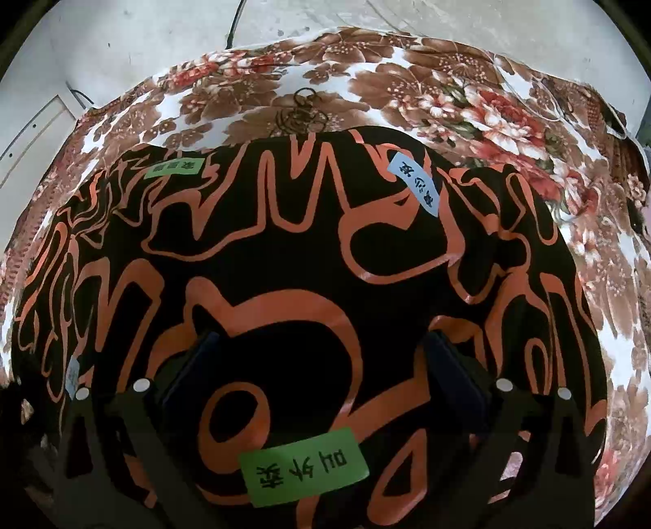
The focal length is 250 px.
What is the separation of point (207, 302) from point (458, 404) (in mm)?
118

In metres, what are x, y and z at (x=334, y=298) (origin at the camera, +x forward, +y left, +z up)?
(0.113, -0.004, -0.016)

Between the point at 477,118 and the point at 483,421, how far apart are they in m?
0.420

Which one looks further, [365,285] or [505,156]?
[505,156]

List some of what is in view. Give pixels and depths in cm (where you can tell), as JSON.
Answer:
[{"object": "blanket", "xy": [468, 94], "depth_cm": 31.0}, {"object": "white panel", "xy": [37, 122]}]

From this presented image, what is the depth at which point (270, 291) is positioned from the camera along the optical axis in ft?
0.371

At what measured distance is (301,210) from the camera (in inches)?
5.09

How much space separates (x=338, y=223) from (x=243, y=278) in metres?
0.055

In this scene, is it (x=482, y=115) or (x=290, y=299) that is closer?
(x=290, y=299)

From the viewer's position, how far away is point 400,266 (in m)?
0.122

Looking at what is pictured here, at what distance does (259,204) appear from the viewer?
0.129 meters

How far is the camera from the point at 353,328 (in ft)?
0.358

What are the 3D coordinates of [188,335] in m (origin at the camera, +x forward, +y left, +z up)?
(0.105, 0.067, -0.036)

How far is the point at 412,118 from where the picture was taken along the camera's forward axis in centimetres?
29.6

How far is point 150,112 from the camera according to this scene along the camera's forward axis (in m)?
0.370

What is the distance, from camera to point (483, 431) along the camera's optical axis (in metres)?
0.052

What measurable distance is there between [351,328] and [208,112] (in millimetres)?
430

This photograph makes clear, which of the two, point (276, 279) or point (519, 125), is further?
point (519, 125)
